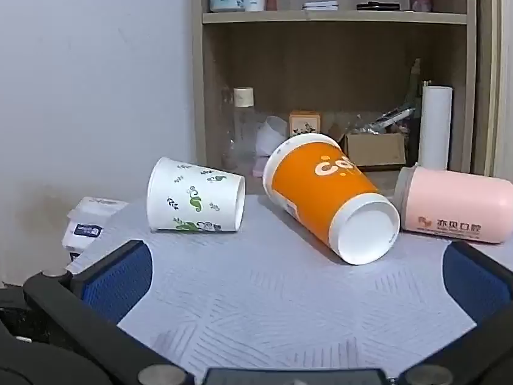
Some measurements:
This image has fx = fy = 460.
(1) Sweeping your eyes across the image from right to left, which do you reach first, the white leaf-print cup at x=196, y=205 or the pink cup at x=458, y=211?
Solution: the pink cup
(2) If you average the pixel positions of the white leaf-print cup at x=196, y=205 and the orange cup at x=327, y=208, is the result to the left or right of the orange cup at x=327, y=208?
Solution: left
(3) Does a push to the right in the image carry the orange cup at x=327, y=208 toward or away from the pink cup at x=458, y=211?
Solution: toward
